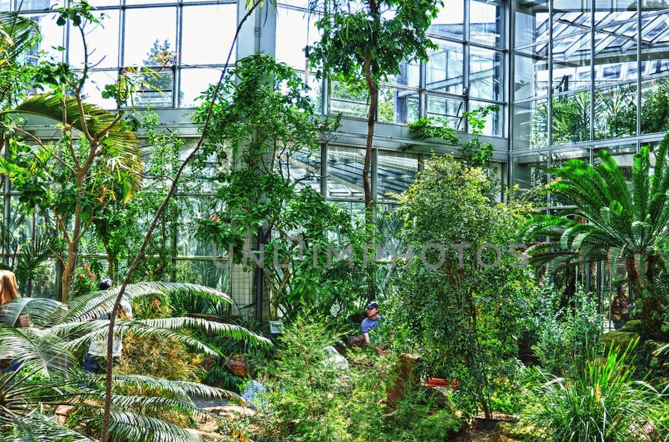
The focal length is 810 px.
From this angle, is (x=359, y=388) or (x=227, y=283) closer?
(x=359, y=388)

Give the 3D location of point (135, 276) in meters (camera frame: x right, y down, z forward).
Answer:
(-2.74, 0.77, 11.31)

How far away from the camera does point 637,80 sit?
12862mm

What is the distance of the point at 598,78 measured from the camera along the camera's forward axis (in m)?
13.5

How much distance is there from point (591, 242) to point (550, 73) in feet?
19.1

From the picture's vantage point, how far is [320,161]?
515 inches

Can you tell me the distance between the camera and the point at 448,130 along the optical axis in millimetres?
13556

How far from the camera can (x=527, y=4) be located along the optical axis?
1506 centimetres

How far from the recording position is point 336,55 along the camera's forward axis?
11.8 metres

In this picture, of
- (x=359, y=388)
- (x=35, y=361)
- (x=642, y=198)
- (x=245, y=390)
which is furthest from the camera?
(x=642, y=198)

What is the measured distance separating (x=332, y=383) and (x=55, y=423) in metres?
2.26

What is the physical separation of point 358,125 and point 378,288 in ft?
10.5

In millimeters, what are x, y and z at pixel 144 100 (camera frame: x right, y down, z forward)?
(-3020, -1913, 13174)

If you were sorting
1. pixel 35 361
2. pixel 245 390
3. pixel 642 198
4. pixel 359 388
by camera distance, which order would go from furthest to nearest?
1. pixel 642 198
2. pixel 245 390
3. pixel 359 388
4. pixel 35 361

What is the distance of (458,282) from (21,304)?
355cm

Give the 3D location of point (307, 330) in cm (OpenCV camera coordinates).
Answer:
(-22, 92, 678)

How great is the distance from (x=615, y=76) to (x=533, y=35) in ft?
7.17

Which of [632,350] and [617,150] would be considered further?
[617,150]

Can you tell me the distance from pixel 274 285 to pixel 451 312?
4.75 metres

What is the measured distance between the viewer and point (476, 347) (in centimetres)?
702

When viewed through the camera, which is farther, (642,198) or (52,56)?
(52,56)

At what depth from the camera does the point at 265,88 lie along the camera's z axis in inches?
460

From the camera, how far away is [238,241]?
11.3m
